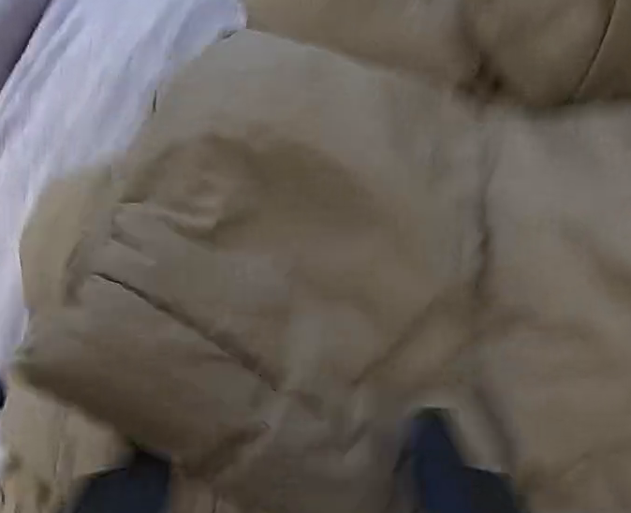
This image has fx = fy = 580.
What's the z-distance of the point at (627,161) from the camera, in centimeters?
17.3 cm
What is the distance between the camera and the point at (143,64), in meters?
0.428 m
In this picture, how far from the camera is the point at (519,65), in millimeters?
196 mm
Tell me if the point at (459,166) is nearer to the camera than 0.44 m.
Yes
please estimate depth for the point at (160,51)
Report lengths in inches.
16.5 in
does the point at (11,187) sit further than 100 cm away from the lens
No
